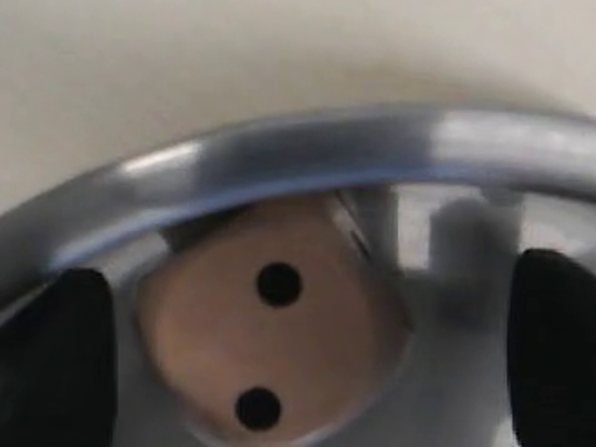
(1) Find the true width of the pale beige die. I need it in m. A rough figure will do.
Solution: about 0.03m
